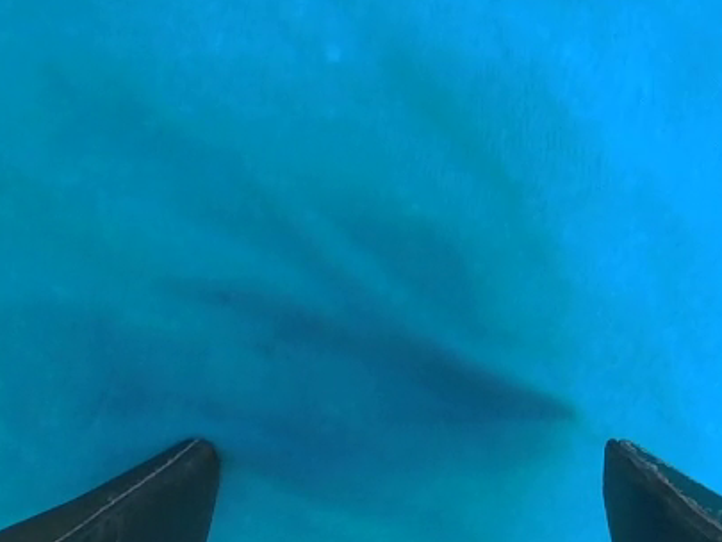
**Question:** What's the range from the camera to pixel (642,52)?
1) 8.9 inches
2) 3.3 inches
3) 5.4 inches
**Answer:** 3

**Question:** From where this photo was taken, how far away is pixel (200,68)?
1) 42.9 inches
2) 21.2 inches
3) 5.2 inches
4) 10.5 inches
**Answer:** 3

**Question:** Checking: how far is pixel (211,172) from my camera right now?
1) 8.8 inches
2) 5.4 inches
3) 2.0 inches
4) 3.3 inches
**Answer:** 2

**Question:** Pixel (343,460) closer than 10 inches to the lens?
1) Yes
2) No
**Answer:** 1

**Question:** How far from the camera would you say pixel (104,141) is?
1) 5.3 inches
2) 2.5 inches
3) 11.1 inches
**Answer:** 1

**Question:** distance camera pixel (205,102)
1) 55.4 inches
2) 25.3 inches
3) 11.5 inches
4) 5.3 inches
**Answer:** 4

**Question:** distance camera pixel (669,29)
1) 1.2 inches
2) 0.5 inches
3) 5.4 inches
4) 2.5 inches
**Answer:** 3

